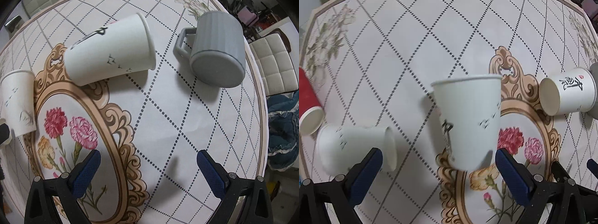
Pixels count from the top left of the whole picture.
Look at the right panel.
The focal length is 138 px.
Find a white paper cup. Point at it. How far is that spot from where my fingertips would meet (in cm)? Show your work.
Where the fingertips would meet: pixel (437, 143), depth: about 13.1 cm
White paper cup: pixel (469, 122), depth: about 11.2 cm
Ahead = object depth - fingertip depth = 11.2 - 13.1 = -1.9 cm
Right of the fingertips: about 2.6 cm
Down from the fingertips: about -2.3 cm
Distance = sqrt(ahead^2 + right^2 + down^2) = sqrt((-1.9)^2 + 2.6^2 + (-2.3)^2) = 4.0 cm
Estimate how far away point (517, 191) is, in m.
0.069
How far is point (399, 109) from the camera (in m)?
0.177
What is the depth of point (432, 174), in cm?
17.2
